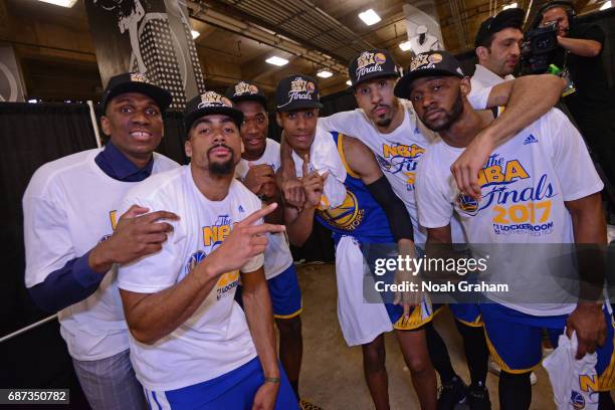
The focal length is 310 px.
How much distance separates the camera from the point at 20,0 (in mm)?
5215

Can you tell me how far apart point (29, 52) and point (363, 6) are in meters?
7.08

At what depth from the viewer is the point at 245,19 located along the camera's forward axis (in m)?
5.99

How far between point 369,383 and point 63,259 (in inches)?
71.4

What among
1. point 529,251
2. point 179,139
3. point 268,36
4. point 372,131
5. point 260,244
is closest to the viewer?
point 260,244

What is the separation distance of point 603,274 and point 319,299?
3.31 meters

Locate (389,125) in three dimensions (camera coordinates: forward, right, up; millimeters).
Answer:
(1904, 507, 495)

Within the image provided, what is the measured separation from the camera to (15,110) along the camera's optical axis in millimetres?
2320

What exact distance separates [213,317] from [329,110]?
4.26m

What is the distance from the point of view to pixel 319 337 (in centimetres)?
340

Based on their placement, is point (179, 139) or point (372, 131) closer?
point (372, 131)

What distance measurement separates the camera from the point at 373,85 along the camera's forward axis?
1.85 meters

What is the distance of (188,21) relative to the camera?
4223 millimetres

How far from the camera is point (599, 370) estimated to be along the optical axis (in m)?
1.36

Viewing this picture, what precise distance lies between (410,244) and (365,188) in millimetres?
445

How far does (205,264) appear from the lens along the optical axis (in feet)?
3.71

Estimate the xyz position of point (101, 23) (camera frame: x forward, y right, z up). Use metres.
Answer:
(3.91, -2.61, 2.31)

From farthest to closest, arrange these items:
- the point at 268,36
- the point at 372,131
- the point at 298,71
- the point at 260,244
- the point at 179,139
the point at 298,71 > the point at 268,36 > the point at 179,139 > the point at 372,131 > the point at 260,244

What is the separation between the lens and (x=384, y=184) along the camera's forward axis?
6.29 feet

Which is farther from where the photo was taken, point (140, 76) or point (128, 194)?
point (140, 76)

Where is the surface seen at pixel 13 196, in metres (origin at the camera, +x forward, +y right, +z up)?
(2.32, -2.22, 0.06)

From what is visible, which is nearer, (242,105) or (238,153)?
(238,153)

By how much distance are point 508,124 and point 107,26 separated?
467cm
